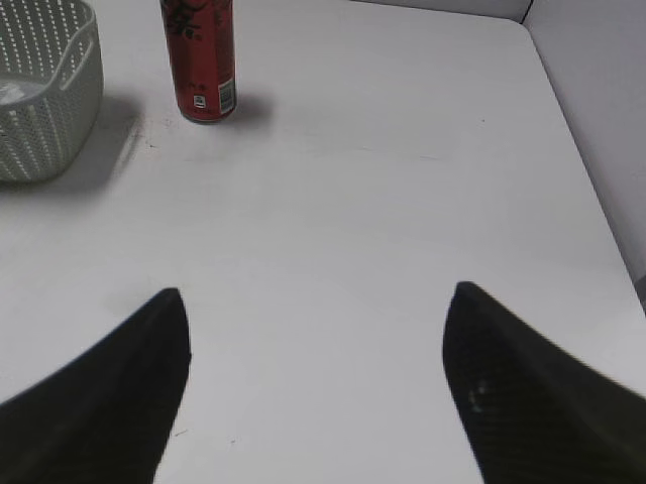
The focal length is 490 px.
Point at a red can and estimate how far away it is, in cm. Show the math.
Position in the image: (198, 24)
Endpoints: (171, 62), (233, 59)
Size in the image = √((233 − 171)² + (62 − 59)²) = 62 px
Real size ≈ 5.2 cm
Depth = focal length × real size ÷ size in the image = 490 × 5.2 ÷ 62 = 41.1 cm
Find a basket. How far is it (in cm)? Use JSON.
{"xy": [50, 50], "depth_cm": 44.1}
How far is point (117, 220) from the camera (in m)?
0.375
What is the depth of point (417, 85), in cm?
52.8
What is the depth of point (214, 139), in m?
0.443
